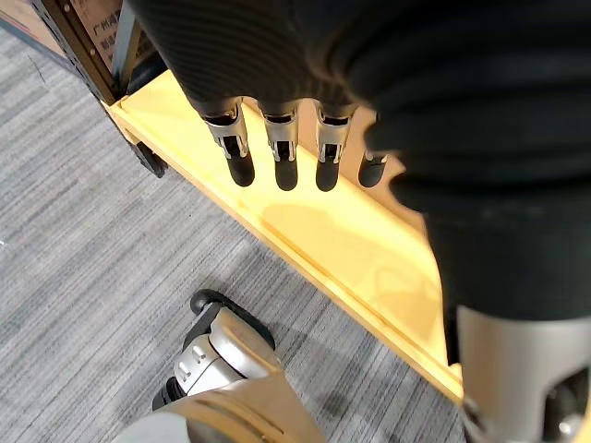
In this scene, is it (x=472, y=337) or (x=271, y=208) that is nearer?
(x=472, y=337)

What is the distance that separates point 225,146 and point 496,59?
0.12 meters

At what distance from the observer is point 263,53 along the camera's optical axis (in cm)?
6.7

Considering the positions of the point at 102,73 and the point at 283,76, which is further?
the point at 102,73

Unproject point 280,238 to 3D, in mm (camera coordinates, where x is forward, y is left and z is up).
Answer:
(394, 34, -11)

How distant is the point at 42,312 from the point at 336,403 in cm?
56.7

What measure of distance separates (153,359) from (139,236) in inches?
9.28

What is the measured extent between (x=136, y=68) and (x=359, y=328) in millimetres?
591

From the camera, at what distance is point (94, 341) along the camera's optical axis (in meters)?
0.50

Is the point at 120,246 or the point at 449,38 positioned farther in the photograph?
the point at 120,246

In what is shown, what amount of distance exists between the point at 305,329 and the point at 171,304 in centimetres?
26.4

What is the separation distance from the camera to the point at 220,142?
136 mm

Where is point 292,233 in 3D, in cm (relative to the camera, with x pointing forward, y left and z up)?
(39.8, 1.6, -0.3)

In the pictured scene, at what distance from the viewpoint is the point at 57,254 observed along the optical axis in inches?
20.83

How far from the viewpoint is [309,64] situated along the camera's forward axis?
6.6cm

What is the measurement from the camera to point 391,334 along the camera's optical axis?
0.38 m

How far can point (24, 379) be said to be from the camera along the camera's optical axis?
1.523ft

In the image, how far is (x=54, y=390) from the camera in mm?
469

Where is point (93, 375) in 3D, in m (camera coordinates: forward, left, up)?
(0.485, 0.371, -0.254)

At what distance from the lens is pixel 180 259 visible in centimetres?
55.4

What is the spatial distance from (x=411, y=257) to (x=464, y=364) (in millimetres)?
359

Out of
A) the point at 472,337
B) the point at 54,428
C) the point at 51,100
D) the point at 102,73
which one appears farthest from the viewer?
the point at 51,100

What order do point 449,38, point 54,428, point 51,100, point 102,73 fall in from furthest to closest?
point 51,100 → point 54,428 → point 102,73 → point 449,38
